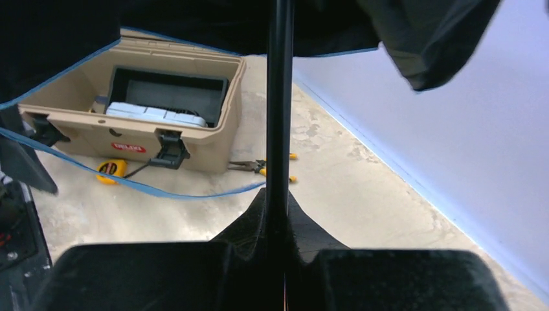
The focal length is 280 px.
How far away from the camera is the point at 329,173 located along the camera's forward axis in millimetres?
668

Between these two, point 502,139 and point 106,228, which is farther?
point 106,228

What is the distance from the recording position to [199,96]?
697 millimetres

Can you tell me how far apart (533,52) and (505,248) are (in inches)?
15.25

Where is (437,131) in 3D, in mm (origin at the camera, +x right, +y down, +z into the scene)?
(325, -58, 575)

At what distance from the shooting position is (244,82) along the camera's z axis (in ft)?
2.77

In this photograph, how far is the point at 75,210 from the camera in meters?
0.59

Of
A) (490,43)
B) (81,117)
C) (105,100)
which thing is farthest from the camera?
(105,100)

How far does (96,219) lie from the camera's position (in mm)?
586

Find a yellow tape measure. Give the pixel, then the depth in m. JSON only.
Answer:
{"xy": [111, 170], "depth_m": 0.633}

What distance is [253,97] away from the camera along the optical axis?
81.0 cm

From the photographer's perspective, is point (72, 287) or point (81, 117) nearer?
point (72, 287)

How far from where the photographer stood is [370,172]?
67.4 cm

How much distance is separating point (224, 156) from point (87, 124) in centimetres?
26.3

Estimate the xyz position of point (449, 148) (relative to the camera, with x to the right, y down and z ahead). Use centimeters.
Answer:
(34.7, -2.2, 57.0)

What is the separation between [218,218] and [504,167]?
553 mm

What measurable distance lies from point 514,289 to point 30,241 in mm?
941

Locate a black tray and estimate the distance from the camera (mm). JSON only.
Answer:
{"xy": [168, 87], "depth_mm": 699}

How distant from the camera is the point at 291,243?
8.6 centimetres
